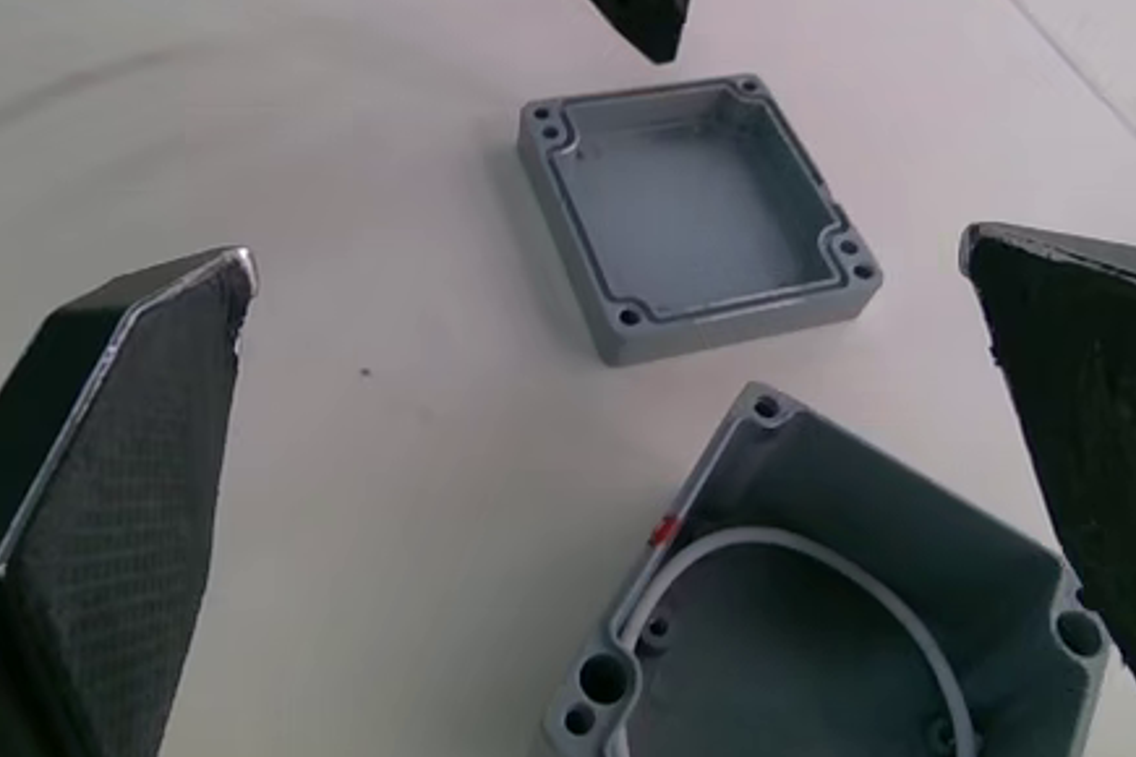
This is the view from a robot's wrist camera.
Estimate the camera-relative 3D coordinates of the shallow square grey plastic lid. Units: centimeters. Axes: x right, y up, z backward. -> (4.8, 0.0, -26.6)
